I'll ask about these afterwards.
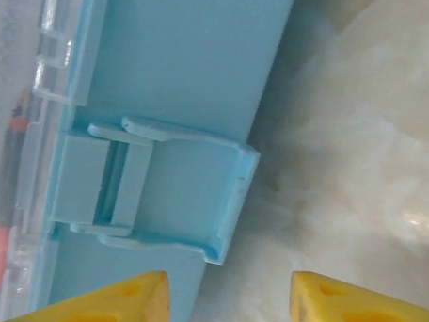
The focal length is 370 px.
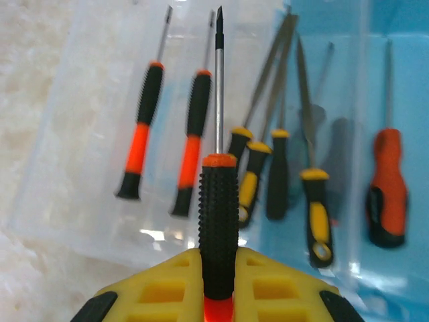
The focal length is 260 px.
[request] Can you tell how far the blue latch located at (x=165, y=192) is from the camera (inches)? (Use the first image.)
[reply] 5.2 in
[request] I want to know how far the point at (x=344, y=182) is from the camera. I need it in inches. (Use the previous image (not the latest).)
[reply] 5.6 in
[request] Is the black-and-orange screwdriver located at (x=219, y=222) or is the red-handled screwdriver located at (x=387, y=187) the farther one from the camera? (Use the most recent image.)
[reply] The red-handled screwdriver
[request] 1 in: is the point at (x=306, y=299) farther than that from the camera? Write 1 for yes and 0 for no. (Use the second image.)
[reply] 1
